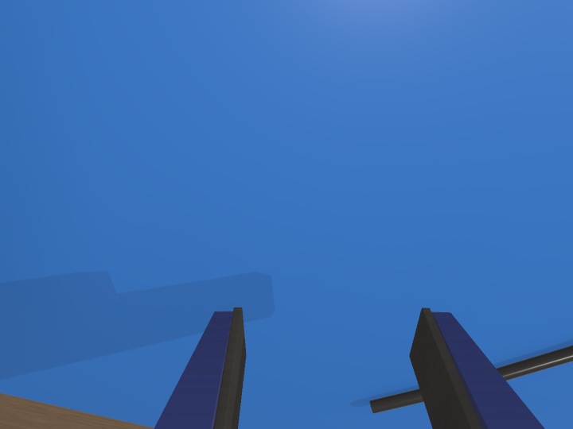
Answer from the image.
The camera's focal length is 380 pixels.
Please tell me the depth of point (x=311, y=418) as seen from the camera. No need to be exact. Reply in plain English.
=> From the viewpoint of this photo, point (x=311, y=418) is 145 mm away.
How far does the camera sit from point (x=270, y=351)? No need to be exact. Reply in plain English.
=> Relative to the camera, point (x=270, y=351) sits at a depth of 127 mm.
Estimate how far from the lens point (x=80, y=95) is. No need to be exact. Reply in plain English.
=> Point (x=80, y=95) is at a depth of 86 mm.
From the camera, how far is point (x=476, y=152)? No need to be exact. Reply in plain English.
=> Point (x=476, y=152) has a depth from the camera of 92 mm.
What's farther from the viewpoint: point (x=120, y=361) or point (x=504, y=130)? Reply in plain English.
=> Depth comparison of point (x=120, y=361) and point (x=504, y=130): the farther is point (x=120, y=361).
Estimate depth: point (x=493, y=188). No need to be exact. Reply in plain English.
=> From the lens, point (x=493, y=188) is about 97 mm away.
If you stretched a string from point (x=120, y=361) straight to point (x=311, y=418), how long would it be? No need to be exact. Reply in plain English.
=> Point (x=120, y=361) and point (x=311, y=418) are 74 mm apart.
